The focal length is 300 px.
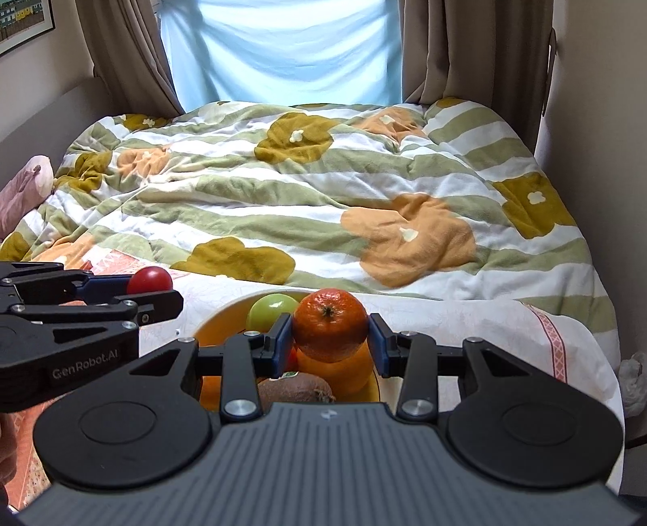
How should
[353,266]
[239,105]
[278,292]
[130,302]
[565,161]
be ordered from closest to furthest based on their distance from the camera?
[130,302]
[278,292]
[353,266]
[565,161]
[239,105]

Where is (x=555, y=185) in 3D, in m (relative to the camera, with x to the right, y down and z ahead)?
(0.880, -0.242, 0.900)

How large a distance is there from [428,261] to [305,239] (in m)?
0.247

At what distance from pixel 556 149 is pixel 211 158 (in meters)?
1.246

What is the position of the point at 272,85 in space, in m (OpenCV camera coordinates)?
(-0.258, -0.774, 1.272)

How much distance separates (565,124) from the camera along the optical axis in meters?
0.771

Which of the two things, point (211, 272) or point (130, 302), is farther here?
point (211, 272)

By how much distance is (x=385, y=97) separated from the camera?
1.234 m

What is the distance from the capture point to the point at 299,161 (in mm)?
786

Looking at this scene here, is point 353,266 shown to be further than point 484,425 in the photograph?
Yes

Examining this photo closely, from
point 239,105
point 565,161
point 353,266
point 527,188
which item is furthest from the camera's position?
point 239,105

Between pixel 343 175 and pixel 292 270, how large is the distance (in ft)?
0.938

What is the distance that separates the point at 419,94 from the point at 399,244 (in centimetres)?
76.7

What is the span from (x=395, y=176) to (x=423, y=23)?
2.081 feet

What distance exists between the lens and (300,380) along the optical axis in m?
0.178

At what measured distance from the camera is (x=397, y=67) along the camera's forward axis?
3.733ft

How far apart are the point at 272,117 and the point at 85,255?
29.57 inches

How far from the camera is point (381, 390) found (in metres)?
0.222

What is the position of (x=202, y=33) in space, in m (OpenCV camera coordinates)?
(-0.607, -1.047, 1.100)

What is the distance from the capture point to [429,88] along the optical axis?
943mm

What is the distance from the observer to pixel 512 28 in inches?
28.64

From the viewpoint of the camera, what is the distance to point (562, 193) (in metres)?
0.850
